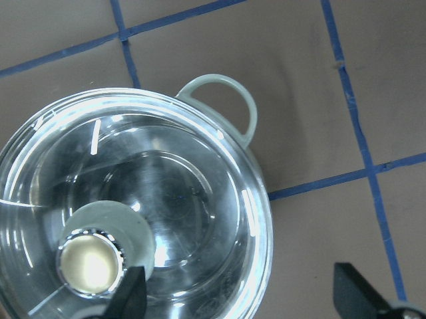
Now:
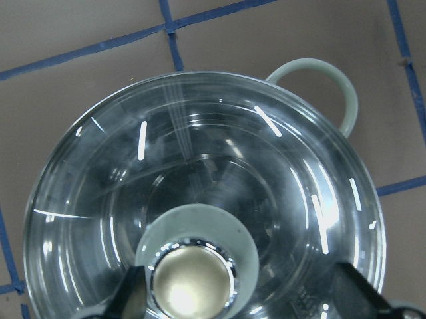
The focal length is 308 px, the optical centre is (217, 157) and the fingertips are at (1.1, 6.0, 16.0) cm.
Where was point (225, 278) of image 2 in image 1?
[115, 262]
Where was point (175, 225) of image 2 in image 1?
[88, 217]
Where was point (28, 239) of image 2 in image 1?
out of view
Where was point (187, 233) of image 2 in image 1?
[92, 224]
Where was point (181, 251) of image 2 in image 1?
[82, 238]
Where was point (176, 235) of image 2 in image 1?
[85, 225]
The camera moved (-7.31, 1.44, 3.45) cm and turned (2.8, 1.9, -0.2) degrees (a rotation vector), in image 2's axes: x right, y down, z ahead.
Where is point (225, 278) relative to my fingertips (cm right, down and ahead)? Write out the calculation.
Same point in image 1: (115, 262)
Lens distortion: small
Corrected for the turn = (115, 262) rotated by (-2.8, -1.9, 0.2) degrees = (101, 280)
Disparity in x = 101 - 225 = -124 px
Pixels from centre = 101 - 217 = -116 px
Depth = (focal length * move right - pixels from centre * move ahead) / disparity = (308 * (-7.31) - (-116) * 3.45) / (-124) = (-2251.48 - (-400.2)) / (-124) = -1851.28 / (-124) = 14.9 cm
Right of the camera = (x - centre x) * depth / focal length = (225 - 217) * 14.9 / 308 = 0.4 cm
Down from the camera = (y - centre y) * depth / focal length = (278 - 157) * 14.9 / 308 = 5.9 cm
Offset = (right, down, depth) - fingertips = (0.4, 5.9, 14.9) - (1.1, 6.0, 16.0) = (-0.7, -0.1, -1.1) cm
Between the fingers? yes
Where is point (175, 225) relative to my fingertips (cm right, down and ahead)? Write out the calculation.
Same point in image 1: (88, 217)
Lens distortion: small
Corrected for the turn = (88, 217) rotated by (-2.8, -1.9, 0.2) degrees = (74, 233)
Disparity in x = 74 - 175 = -101 px
Pixels from centre = 74 - 217 = -143 px
Depth = (focal length * move right - pixels from centre * move ahead) / disparity = (308 * (-7.31) - (-143) * 3.45) / (-101) = (-2251.48 - (-493.35)) / (-101) = -1758.13 / (-101) = 17.4 cm
Right of the camera = (x - centre x) * depth / focal length = (175 - 217) * 17.4 / 308 = -2.4 cm
Down from the camera = (y - centre y) * depth / focal length = (225 - 157) * 17.4 / 308 = 3.8 cm
Offset = (right, down, depth) - fingertips = (-2.4, 3.8, 17.4) - (1.1, 6.0, 16.0) = (-3.5, -2.2, 1.4) cm
Between the fingers? no
